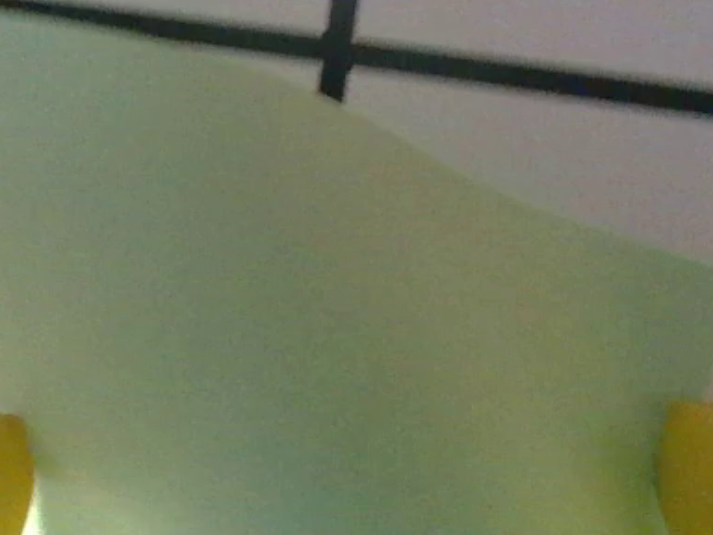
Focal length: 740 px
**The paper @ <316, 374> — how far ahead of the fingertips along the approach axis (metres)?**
About 0.011 m, forward only.

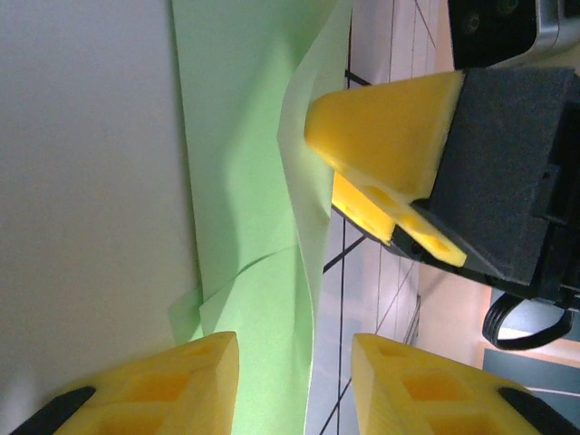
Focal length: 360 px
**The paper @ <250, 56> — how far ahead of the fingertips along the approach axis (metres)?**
About 0.052 m, forward only.

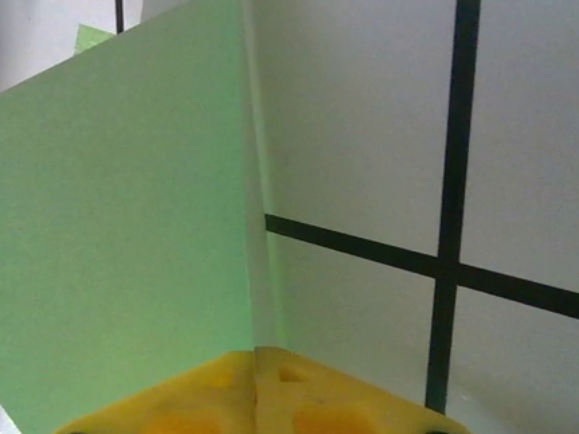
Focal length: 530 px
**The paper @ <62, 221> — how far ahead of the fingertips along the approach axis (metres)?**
About 0.015 m, forward only.

